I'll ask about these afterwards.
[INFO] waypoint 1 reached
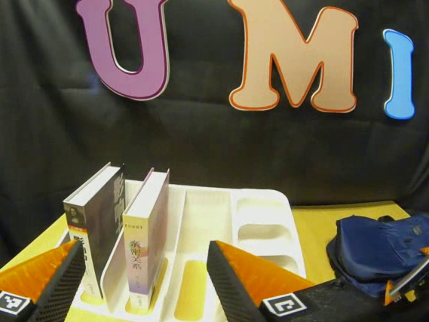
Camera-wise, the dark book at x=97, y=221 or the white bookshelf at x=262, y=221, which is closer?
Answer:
the dark book
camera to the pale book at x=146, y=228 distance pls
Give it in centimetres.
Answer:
23.7 centimetres
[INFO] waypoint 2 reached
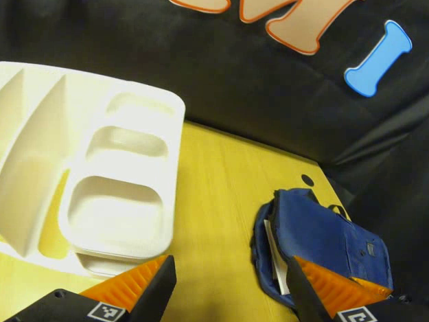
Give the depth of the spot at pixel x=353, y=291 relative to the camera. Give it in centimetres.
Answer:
7.4 centimetres
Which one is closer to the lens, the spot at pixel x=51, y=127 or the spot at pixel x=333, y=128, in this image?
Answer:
the spot at pixel x=51, y=127
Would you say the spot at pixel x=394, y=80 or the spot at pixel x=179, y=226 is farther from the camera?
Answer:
the spot at pixel x=394, y=80
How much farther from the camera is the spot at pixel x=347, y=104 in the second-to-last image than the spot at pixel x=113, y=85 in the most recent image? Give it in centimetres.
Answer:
27.9 centimetres
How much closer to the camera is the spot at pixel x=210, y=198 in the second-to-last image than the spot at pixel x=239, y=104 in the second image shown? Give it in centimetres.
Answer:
8.4 centimetres
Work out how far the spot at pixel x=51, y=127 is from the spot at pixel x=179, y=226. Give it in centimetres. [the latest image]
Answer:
28.3 centimetres
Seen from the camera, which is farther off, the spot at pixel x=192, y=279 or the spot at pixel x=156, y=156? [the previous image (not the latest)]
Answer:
the spot at pixel x=156, y=156
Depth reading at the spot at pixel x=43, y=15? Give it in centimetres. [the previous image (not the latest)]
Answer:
36.9 centimetres
